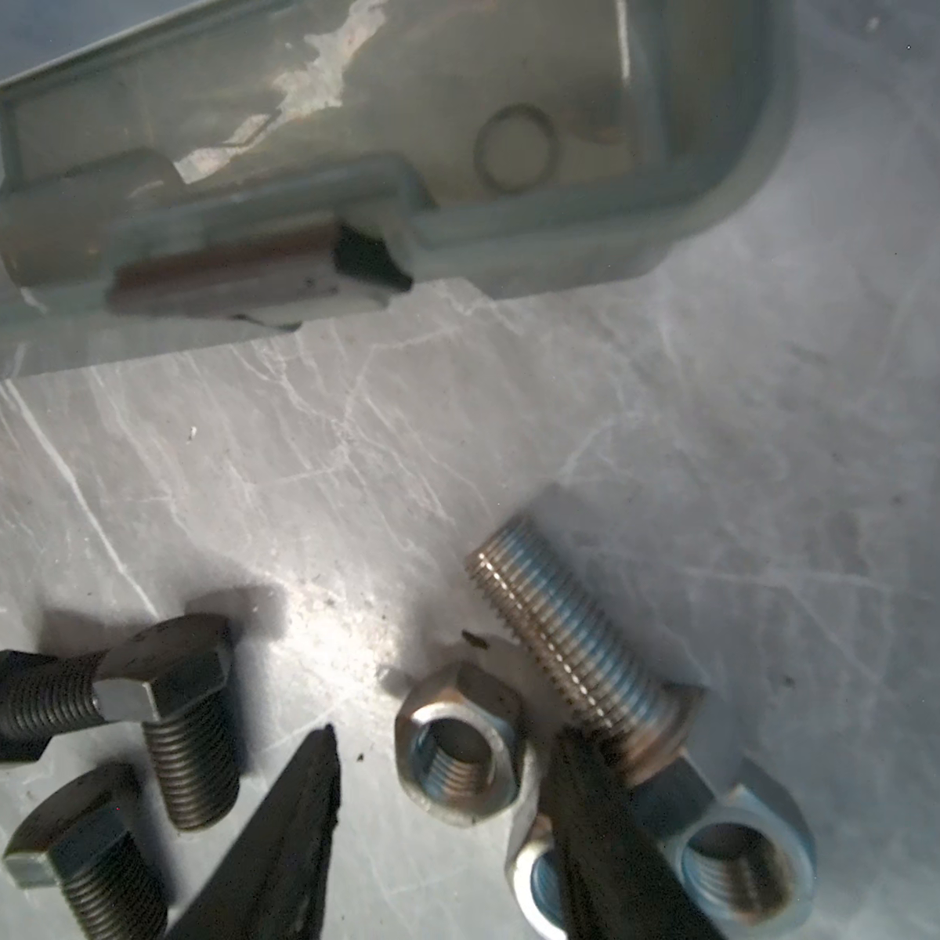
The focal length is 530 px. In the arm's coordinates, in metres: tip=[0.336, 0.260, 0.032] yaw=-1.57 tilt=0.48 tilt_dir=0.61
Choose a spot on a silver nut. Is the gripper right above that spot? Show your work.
Silver nut: pixel (462, 710)
Going straight down, the gripper lands at: (445, 739)
Gap right in the image: about 0.003 m
Gap up in the image: about 0.006 m
Image right, in the arm's axes = (cos(yaw), sin(yaw)) = (cos(-1.57), sin(-1.57)) = (0.001, -1.000)
Image up, in the arm's axes = (-sin(yaw), cos(yaw)) = (1.000, 0.001)
Move = gap right * image right + gap up * image up = 0.003 * (0.001, -1.000) + 0.006 * (1.000, 0.001) = (0.006, -0.003) m
Target = tip + move = (0.336, 0.260) + (0.006, -0.003) = (0.342, 0.257) m
Length of the move = sqrt(0.006^2 + (-0.003)^2) = 0.007 m
Lined up (within 0.02 m)? 0.007 < 0.02, so yes
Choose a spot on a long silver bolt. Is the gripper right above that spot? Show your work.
Long silver bolt: pixel (629, 710)
Going straight down, the gripper lands at: (445, 739)
Gap right in the image: about 0.032 m
Gap up in the image: about 0.012 m
Image right, in the arm's axes = (cos(yaw), sin(yaw)) = (cos(-1.57), sin(-1.57)) = (0.001, -1.000)
Image up, in the arm's axes = (-sin(yaw), cos(yaw)) = (1.000, 0.001)
Move = gap right * image right + gap up * image up = 0.032 * (0.001, -1.000) + 0.012 * (1.000, 0.001) = (0.012, -0.032) m
Target = tip + move = (0.336, 0.260) + (0.012, -0.032) = (0.348, 0.228) m
Length of the move = sqrt(0.012^2 + (-0.032)^2) = 0.034 m
Lined up (within 0.02 m)? 0.034 >= 0.02, so no
